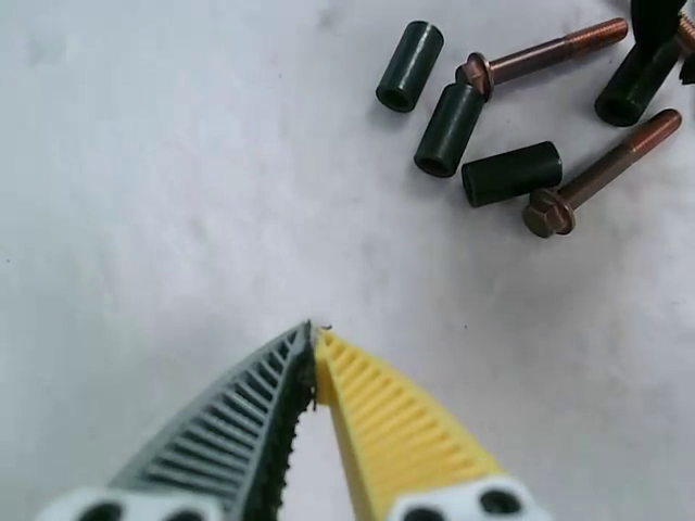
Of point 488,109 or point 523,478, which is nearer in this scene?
point 523,478

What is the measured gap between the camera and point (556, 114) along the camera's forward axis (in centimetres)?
19.0

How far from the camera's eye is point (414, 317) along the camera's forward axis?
7.01 inches

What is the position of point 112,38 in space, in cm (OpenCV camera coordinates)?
(-10.0, -9.5, 21.9)

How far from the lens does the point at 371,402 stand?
107 mm

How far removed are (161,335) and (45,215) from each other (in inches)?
2.87

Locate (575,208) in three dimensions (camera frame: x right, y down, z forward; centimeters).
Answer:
(8.2, -1.6, 17.2)

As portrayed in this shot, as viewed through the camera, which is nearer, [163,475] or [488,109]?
[163,475]

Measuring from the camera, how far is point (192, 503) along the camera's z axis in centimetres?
7.5

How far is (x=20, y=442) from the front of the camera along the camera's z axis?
7.21 inches

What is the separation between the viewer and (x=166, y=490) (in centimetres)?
8.1

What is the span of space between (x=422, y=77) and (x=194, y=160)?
9.7cm

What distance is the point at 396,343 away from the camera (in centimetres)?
17.7

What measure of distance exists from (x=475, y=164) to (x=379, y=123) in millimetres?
45

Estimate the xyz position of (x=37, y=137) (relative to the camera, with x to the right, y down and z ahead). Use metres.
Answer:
(-0.129, -0.050, 0.212)

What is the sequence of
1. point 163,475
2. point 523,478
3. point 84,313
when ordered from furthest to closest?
point 84,313, point 523,478, point 163,475

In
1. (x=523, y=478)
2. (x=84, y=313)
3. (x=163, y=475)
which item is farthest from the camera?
(x=84, y=313)

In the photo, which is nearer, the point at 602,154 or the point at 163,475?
the point at 163,475

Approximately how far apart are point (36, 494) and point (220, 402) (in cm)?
12.6

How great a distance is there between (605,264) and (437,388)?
74 millimetres

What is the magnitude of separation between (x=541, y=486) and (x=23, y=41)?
0.913ft

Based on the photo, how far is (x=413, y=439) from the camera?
0.10 metres

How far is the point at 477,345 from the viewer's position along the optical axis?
0.17 m
